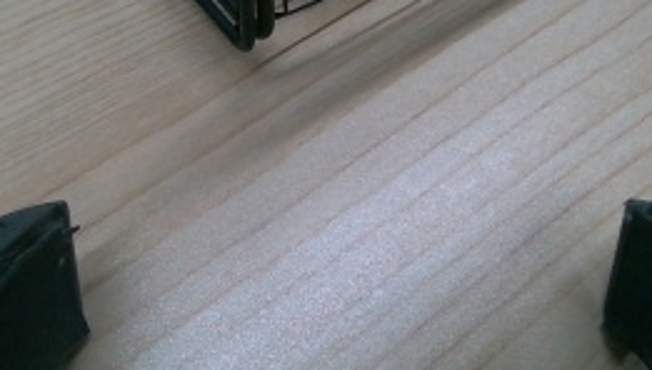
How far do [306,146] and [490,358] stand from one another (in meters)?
0.06

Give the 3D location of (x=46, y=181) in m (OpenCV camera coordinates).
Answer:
(-0.059, -0.001, 0.109)

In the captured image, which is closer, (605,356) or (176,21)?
(605,356)

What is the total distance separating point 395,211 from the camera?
11.1 cm

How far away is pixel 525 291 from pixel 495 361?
0.59 inches

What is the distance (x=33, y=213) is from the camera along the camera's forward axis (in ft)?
0.24

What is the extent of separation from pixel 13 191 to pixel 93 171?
0.055 feet

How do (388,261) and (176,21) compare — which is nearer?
(388,261)

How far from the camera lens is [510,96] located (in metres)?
0.12

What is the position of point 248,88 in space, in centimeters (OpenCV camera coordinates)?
(-1.8, -2.2, 12.3)

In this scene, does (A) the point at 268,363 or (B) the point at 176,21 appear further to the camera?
(B) the point at 176,21

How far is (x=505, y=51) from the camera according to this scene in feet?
0.43

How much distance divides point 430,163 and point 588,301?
0.04 meters

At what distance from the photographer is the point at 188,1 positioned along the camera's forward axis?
0.13 m

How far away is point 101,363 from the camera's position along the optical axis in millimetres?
94

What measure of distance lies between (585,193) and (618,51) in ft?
0.13

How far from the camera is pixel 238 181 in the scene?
0.11 metres

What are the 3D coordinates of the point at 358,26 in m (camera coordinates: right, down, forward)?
(0.008, -0.038, 0.133)

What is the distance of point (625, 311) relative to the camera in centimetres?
8.6

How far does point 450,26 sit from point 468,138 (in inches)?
1.25

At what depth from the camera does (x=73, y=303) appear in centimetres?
8.0
